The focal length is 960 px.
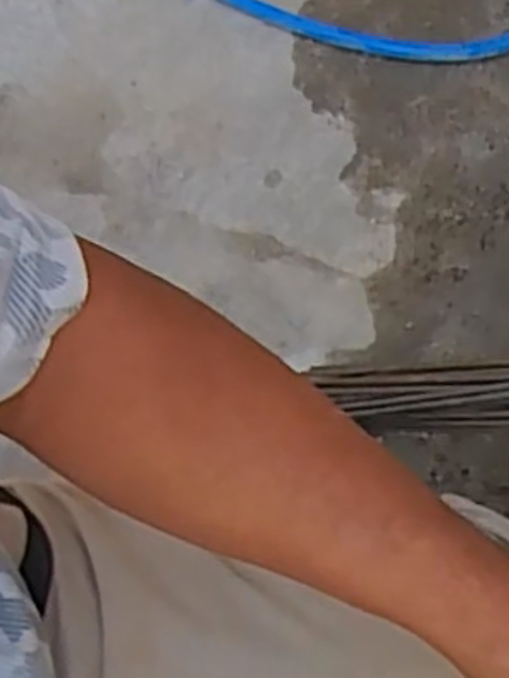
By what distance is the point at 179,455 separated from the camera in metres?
0.387

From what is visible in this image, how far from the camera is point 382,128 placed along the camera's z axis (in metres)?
0.948

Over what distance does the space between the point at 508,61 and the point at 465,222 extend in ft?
0.631

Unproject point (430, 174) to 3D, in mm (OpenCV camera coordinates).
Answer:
(175, -162, 929)

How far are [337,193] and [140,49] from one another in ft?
0.876

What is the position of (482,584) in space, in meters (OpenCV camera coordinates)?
(0.085, 0.089, 0.371)

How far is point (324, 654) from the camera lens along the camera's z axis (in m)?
0.526

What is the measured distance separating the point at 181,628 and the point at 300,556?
15.1 cm

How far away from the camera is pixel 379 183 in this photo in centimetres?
93.2

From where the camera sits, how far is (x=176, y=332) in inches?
15.49

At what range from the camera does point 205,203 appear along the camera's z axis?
3.051ft

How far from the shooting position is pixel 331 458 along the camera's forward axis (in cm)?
38.8

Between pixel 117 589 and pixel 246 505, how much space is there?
161mm

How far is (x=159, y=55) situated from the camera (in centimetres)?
98.6

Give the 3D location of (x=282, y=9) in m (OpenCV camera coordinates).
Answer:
(0.029, -0.360, 1.008)

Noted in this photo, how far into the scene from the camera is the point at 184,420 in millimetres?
385
